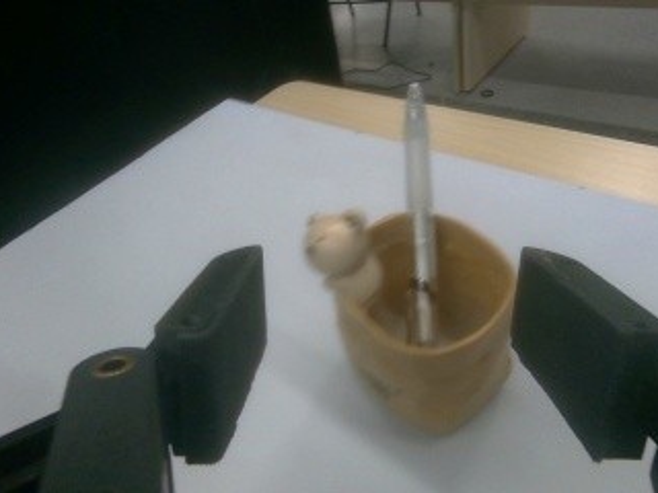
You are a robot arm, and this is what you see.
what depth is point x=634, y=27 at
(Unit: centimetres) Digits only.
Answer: 186.9
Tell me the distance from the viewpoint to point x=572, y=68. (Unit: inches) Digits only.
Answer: 68.1
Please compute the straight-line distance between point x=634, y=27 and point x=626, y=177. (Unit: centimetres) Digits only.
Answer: 209.4
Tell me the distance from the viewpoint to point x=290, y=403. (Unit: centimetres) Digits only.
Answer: 23.8
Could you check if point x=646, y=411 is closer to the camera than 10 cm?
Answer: yes
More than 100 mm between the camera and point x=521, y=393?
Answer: yes
